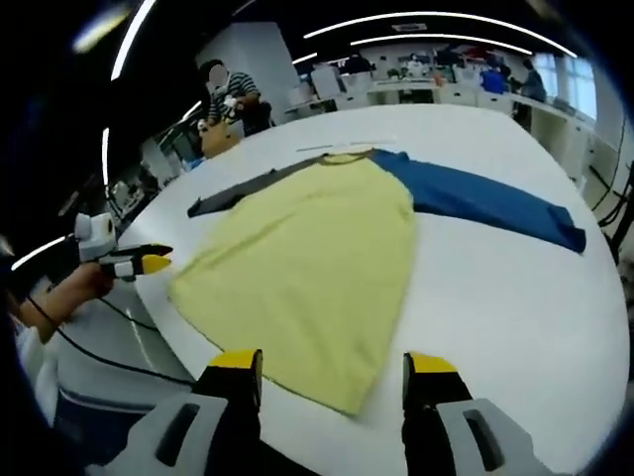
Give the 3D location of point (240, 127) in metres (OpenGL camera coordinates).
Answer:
(-0.659, 0.956, -1.284)

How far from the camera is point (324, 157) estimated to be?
43.8cm

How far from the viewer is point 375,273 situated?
0.20 metres

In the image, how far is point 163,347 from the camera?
214mm

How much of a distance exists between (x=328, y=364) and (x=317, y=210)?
7.83 inches

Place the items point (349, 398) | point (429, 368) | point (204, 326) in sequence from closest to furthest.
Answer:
1. point (429, 368)
2. point (349, 398)
3. point (204, 326)

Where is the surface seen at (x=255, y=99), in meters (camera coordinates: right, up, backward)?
(-0.568, 1.213, -1.256)

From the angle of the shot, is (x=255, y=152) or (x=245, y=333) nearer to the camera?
(x=245, y=333)

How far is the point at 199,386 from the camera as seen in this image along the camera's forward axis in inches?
2.36

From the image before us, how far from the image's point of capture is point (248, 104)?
48.67 inches

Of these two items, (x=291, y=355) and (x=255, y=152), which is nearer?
(x=291, y=355)

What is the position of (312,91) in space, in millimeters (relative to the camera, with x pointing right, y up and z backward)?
(-191, 2099, -2128)

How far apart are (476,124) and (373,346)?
68.7 centimetres

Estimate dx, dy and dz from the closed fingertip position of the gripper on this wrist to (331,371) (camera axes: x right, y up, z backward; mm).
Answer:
(-8, -40, -23)

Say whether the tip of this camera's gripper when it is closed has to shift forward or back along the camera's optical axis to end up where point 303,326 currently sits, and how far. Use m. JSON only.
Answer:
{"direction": "forward", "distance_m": 0.058}

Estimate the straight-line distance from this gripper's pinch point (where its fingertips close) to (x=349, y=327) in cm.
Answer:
4.5

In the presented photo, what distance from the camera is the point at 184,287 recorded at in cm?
28.4

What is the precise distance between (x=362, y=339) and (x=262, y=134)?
1.27 meters

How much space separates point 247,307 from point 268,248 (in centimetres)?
8.6

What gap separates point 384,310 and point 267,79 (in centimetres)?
332.5

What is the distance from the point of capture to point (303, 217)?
28.6 cm

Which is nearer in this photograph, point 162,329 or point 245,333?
point 245,333

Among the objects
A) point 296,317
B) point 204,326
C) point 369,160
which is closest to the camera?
point 296,317

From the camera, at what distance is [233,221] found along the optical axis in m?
0.35

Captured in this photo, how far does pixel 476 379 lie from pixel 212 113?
1883 millimetres

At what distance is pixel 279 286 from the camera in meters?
0.23

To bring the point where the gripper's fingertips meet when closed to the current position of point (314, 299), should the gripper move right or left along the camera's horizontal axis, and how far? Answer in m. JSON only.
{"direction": "left", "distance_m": 0.024}
